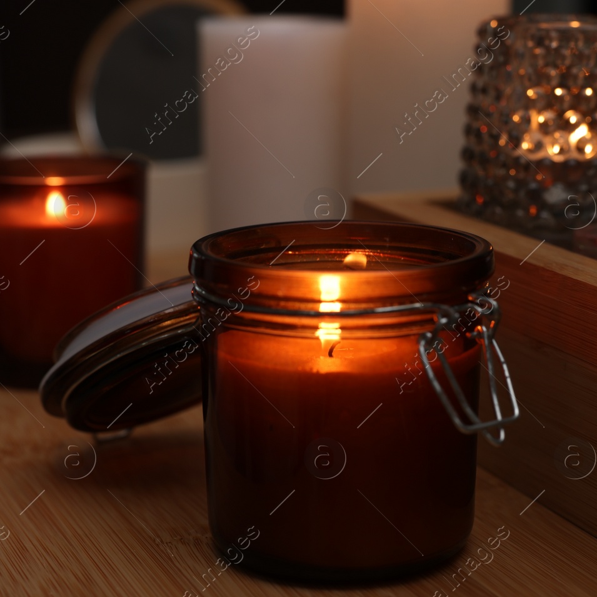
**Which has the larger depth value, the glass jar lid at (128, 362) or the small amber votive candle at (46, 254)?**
small amber votive candle

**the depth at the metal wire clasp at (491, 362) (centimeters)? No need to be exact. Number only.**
47

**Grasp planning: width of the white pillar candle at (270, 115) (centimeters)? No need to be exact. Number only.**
7

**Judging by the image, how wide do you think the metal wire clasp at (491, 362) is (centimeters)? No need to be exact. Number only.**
2

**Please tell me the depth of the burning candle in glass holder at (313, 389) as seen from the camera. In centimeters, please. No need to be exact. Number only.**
47

